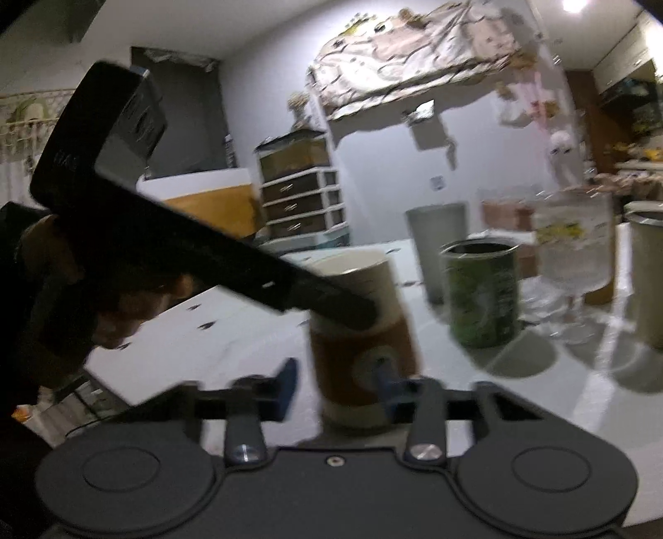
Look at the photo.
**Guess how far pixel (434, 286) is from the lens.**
About 34.5 centimeters.

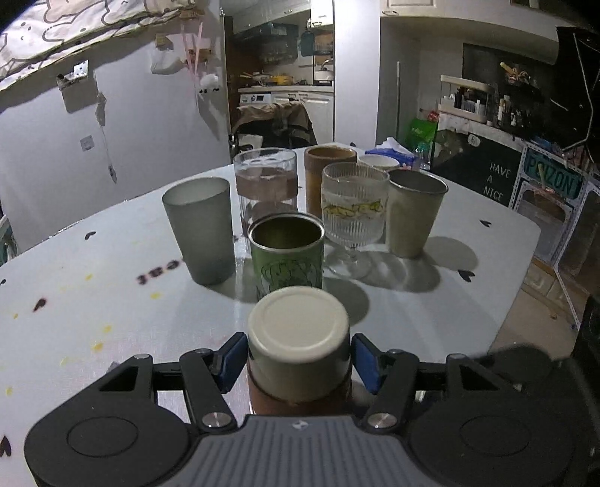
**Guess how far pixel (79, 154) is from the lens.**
About 77.5 centimeters.

